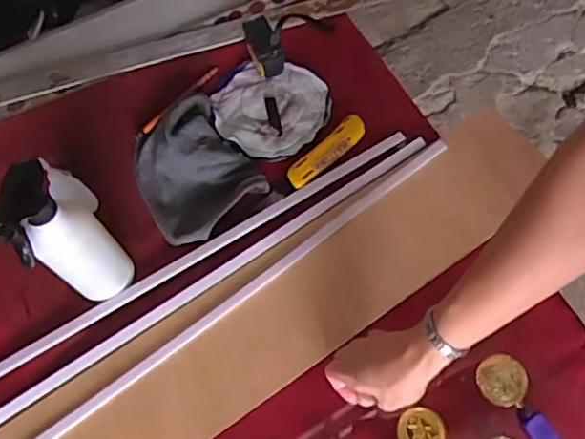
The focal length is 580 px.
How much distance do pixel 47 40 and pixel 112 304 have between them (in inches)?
17.12

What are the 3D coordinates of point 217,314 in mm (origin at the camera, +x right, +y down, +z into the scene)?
(-86, 109, 677)

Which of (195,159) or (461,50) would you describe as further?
(461,50)

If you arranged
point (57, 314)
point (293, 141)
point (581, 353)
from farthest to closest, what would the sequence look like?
point (293, 141)
point (57, 314)
point (581, 353)

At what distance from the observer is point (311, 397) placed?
0.632m

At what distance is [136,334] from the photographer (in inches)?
26.65

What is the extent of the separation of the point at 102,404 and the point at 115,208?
0.247m

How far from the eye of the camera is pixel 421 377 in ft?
1.644

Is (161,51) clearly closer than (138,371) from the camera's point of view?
No

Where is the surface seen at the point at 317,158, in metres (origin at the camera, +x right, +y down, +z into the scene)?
(0.032, -0.078, 0.755)

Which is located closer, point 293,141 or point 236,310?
point 236,310

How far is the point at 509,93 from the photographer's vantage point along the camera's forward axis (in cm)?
167.1

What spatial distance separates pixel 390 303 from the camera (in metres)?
0.663

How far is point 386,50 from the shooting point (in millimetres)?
1777

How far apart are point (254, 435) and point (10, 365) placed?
29.6 cm

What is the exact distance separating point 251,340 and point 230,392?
0.061 metres

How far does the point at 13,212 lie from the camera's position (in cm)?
52.1

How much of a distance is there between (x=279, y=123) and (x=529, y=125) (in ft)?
3.594

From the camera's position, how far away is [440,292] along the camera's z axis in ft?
2.195

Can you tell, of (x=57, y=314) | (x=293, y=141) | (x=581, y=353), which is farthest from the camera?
(x=293, y=141)

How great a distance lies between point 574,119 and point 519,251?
131.6 cm

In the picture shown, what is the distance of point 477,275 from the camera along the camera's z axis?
1.565 feet

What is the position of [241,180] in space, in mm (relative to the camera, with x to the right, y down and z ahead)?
(-64, -49, 742)
